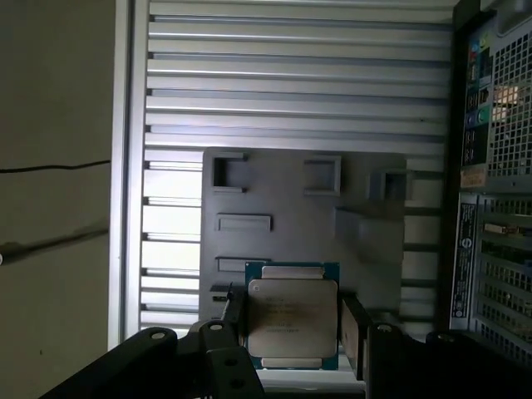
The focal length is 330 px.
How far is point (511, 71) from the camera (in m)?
0.27
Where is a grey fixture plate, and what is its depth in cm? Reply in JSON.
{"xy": [274, 195], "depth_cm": 35.1}
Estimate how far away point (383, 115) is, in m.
0.35
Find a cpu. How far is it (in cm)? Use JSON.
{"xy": [291, 319], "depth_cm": 15.6}
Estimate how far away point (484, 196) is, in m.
0.33
